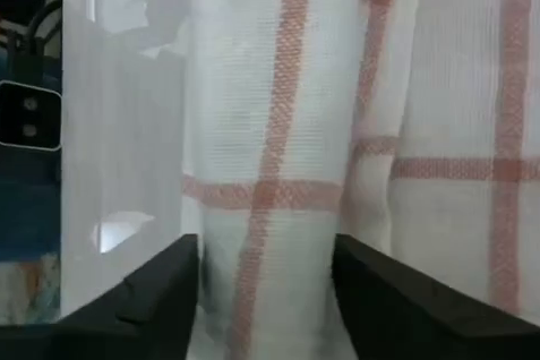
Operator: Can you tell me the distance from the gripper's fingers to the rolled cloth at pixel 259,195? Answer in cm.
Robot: 2.1 centimetres
